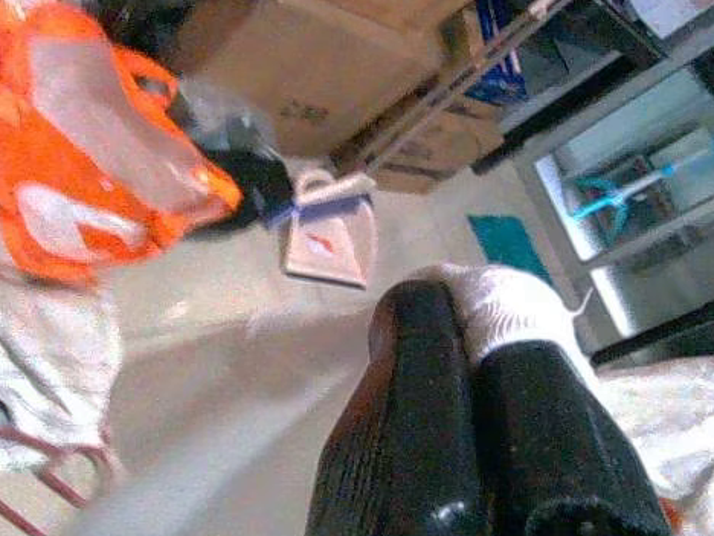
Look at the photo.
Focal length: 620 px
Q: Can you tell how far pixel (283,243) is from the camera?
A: Approx. 125.7 cm.
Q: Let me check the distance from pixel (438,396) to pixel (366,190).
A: Approx. 126.9 cm.
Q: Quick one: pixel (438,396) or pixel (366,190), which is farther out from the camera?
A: Pixel (366,190).
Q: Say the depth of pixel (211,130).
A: Approx. 103.8 cm.
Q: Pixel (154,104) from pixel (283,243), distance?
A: Approx. 51.3 cm.
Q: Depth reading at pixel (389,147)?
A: Approx. 124.3 cm.
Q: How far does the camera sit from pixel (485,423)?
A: Approx. 6.6 cm.
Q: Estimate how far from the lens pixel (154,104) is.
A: Approx. 77.8 cm.
